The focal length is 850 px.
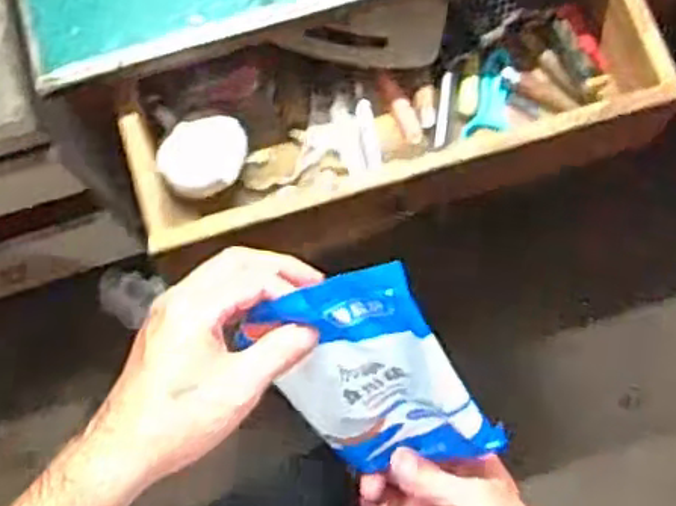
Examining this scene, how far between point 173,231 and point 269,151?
0.503 feet

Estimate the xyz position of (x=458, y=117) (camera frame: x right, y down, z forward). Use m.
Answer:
(0.128, -0.145, 0.896)

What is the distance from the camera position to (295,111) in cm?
90.9

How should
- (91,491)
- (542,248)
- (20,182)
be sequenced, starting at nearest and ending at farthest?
(91,491) < (20,182) < (542,248)

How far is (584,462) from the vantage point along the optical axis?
176.7cm

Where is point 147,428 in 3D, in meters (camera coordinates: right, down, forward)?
(-0.095, 0.087, 0.422)

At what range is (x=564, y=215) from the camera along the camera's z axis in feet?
5.570

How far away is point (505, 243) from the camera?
1.725 meters

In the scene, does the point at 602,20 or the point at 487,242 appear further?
the point at 487,242

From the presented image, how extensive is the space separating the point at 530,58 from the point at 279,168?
0.302m

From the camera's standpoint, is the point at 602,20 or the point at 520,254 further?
the point at 520,254

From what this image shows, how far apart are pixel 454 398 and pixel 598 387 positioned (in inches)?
54.01

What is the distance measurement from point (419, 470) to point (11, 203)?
0.824m

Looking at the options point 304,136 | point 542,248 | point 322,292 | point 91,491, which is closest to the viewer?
point 91,491

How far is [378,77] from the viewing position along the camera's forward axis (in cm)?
90.3

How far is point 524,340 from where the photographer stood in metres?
1.752

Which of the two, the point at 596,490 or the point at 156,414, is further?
the point at 596,490

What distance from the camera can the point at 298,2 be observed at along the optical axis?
0.786m

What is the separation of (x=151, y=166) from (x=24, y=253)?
759 millimetres

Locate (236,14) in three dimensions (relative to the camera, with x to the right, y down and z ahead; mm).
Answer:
(-94, -221, 778)

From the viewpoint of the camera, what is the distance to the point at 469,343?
5.773 ft

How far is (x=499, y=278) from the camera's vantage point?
174.0 centimetres

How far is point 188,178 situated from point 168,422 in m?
0.455
